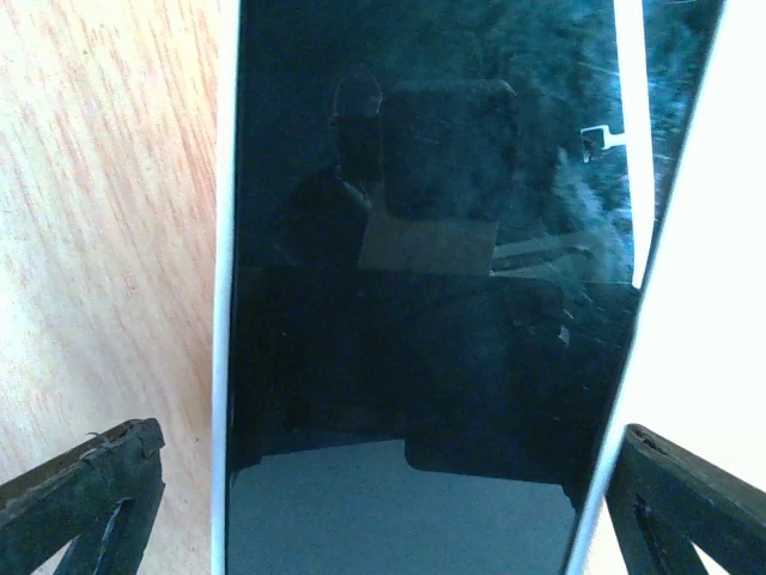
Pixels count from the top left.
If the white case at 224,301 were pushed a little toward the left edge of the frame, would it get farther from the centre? Yes.
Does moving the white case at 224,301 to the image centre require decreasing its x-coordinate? No.
